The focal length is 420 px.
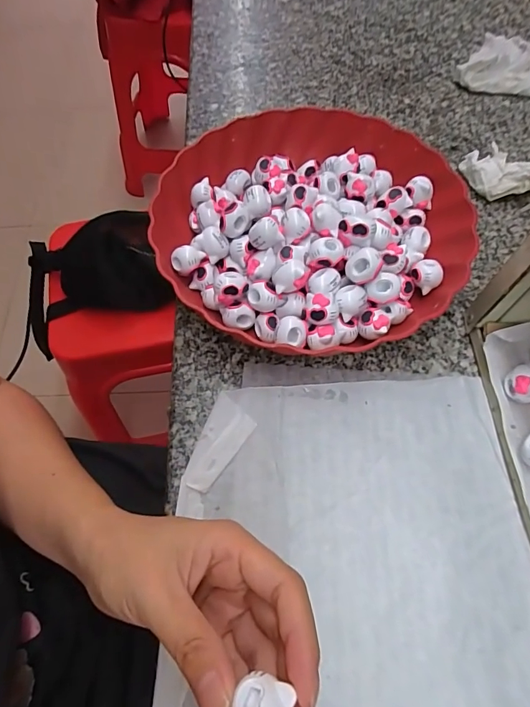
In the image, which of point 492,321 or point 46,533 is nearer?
point 46,533

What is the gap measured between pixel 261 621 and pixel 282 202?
11.80 inches

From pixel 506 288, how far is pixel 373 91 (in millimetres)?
336

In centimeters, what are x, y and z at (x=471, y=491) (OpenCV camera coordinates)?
(13.3, 9.0, 28.6)

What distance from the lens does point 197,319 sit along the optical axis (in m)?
0.344

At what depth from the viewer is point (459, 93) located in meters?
0.501

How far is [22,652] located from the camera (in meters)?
0.246

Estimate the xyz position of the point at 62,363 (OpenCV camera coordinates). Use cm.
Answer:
(-31.3, 1.6, 62.3)

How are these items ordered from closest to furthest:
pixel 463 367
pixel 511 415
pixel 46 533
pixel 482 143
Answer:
pixel 46 533
pixel 511 415
pixel 463 367
pixel 482 143

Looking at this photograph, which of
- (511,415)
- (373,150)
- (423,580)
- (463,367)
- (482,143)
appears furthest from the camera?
(482,143)

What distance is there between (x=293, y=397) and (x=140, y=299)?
416mm

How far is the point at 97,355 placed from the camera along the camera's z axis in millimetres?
623

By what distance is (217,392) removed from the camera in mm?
314

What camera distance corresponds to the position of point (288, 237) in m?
0.322

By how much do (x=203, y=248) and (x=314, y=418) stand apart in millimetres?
157

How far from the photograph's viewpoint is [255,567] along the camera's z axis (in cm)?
17.4

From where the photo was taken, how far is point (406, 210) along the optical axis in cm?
37.0

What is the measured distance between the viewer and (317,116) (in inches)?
15.76

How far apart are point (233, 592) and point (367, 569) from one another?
107mm

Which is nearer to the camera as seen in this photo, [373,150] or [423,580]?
[423,580]

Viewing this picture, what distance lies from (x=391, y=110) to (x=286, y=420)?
0.385 meters

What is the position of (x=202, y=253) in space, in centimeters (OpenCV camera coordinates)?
(-5.1, -7.8, 33.4)
